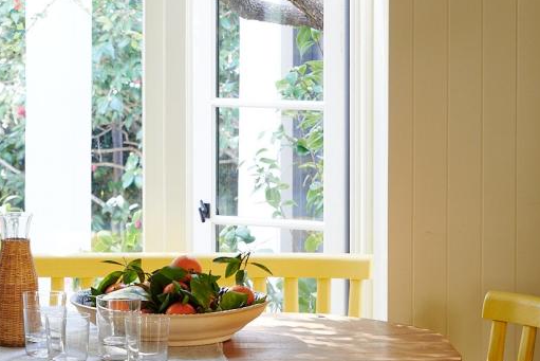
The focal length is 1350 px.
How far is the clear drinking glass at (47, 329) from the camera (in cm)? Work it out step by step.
Edges: (46, 293), (50, 360)
Actual size ~ 12.4 cm
Size in the image = sqrt((50 - 46)**2 + (360 - 293)**2) = 67 px
Depth = focal length * actual size / size in the image = 1350 * 12.4 / 67 = 249.9 cm
